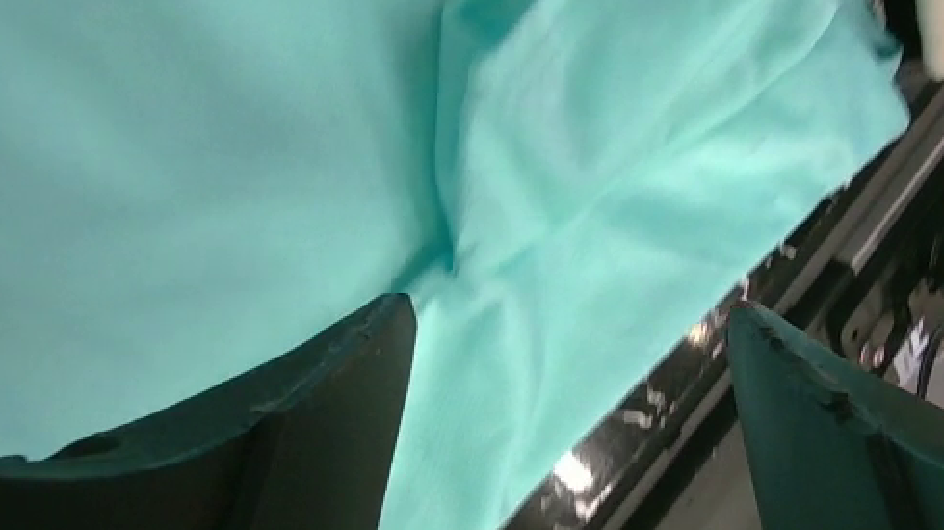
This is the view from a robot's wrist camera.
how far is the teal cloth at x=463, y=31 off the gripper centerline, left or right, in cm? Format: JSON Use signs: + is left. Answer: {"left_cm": 2.8}
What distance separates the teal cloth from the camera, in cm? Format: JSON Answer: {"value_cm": 19.2}
